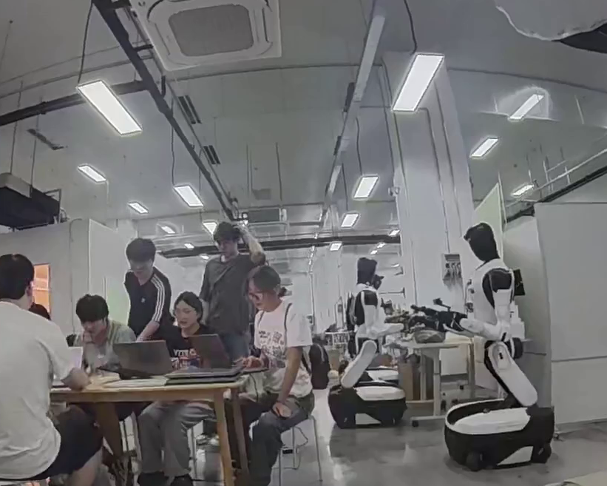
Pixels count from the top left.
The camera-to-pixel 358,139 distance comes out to 762cm.
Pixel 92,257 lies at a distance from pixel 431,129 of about 585cm.
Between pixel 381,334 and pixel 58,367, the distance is 281cm.
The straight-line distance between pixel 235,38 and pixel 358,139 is 471cm.
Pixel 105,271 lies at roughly 678cm from the camera.
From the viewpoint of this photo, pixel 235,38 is 317cm away.
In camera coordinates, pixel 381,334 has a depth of 364cm.
